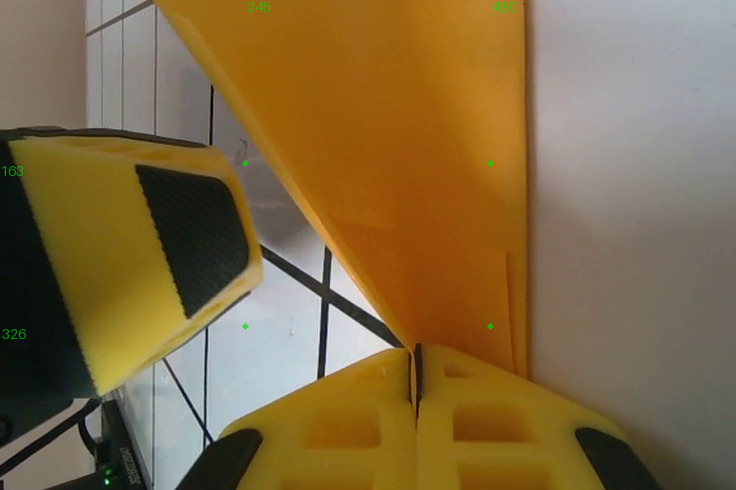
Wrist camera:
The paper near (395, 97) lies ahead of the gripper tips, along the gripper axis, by 2.2 cm.
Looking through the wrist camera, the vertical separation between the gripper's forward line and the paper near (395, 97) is 4.6 cm up.
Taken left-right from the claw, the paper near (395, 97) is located 0.4 cm left.
